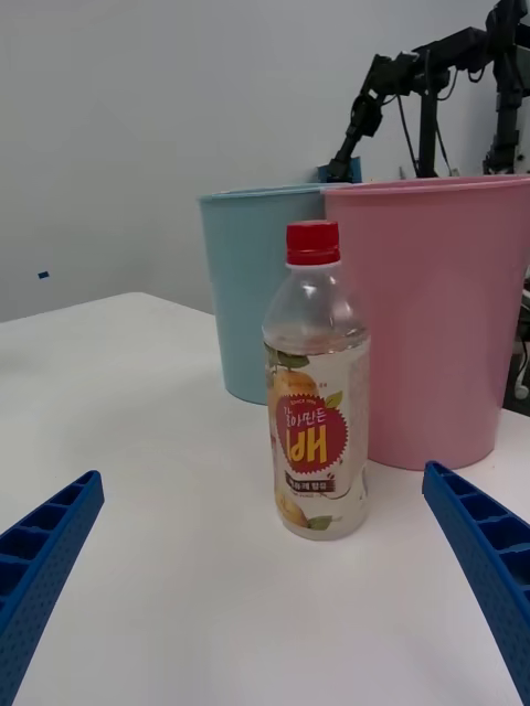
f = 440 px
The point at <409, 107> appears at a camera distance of 2.28 metres.
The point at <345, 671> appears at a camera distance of 0.22 metres.
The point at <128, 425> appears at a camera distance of 0.46 metres.
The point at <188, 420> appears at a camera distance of 0.46 metres.
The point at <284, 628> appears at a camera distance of 0.24 metres.
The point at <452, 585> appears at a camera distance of 0.26 metres.
